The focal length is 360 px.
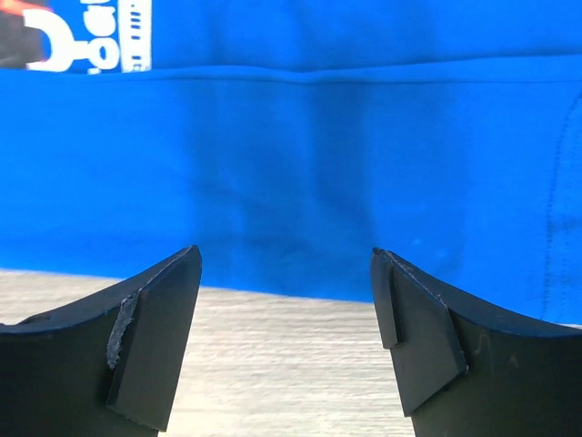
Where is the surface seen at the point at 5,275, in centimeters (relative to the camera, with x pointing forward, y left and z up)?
(20.4, 16.6, -3.3)

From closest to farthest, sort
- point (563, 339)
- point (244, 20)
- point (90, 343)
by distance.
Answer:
point (563, 339) < point (90, 343) < point (244, 20)

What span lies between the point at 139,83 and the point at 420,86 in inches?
5.29

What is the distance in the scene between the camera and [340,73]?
16.5 cm

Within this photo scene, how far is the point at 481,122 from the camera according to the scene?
0.16 meters

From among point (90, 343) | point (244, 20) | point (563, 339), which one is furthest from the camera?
point (244, 20)

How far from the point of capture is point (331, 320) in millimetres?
192

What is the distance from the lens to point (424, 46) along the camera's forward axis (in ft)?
0.53

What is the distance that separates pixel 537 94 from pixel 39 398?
0.667ft

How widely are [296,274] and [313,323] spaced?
30 millimetres

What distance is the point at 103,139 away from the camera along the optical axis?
7.05 inches

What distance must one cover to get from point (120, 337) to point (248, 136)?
0.12 m

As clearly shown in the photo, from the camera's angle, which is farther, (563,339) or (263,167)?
(263,167)

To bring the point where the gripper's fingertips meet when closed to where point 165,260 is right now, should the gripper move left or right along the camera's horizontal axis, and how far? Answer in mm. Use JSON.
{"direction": "left", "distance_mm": 44}

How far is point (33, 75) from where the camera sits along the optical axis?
0.574 ft

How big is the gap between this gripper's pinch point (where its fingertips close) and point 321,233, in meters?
0.04

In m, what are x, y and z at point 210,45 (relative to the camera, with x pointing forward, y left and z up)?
(0.167, 0.039, 0.081)

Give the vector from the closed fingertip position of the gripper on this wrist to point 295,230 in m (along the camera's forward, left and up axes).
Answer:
(0.033, -0.004, 0.011)

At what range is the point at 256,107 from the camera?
0.17 metres

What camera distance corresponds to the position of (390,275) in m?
0.13

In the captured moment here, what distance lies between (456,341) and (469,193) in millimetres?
112

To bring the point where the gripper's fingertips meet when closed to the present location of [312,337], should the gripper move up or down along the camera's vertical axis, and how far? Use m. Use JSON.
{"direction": "down", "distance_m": 0.047}

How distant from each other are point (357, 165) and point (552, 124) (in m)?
0.09

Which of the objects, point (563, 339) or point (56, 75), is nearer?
point (563, 339)

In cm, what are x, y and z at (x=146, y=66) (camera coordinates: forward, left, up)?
(17.1, 7.0, 7.3)

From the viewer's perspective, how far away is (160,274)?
112 millimetres
